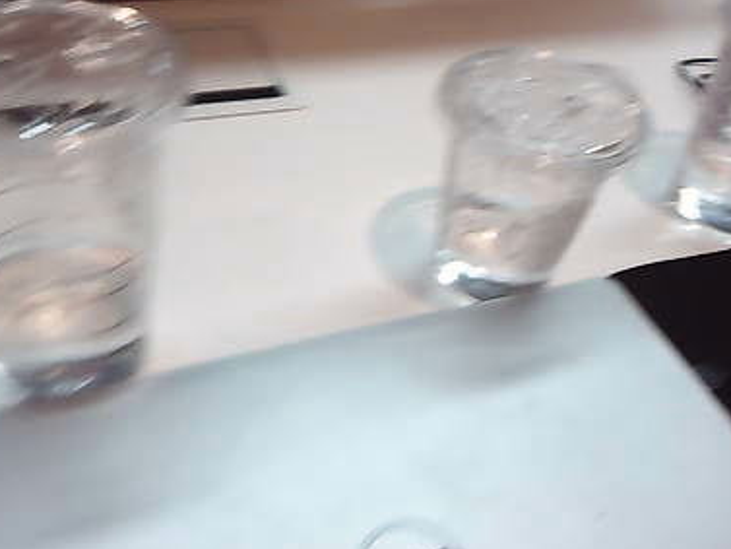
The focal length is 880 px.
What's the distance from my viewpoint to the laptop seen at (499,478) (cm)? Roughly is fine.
35 centimetres

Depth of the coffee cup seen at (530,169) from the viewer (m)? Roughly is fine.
0.37 metres

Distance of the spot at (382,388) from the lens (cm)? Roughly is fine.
37 centimetres

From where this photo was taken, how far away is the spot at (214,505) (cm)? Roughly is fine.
32 centimetres

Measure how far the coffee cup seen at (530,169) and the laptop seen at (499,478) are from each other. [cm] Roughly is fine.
13 centimetres

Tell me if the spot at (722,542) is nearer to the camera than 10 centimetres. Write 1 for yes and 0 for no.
0

